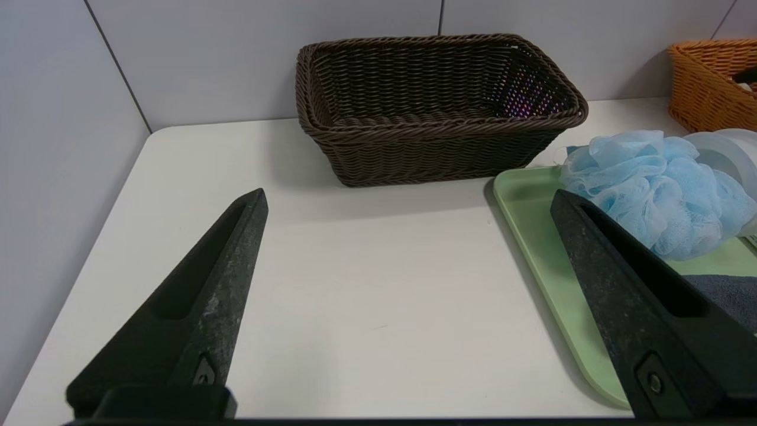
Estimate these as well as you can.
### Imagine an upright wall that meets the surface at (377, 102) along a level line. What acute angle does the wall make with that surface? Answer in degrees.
8

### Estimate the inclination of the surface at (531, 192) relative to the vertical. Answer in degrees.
88

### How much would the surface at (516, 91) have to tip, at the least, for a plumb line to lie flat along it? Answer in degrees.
14

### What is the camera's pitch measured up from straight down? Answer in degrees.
44

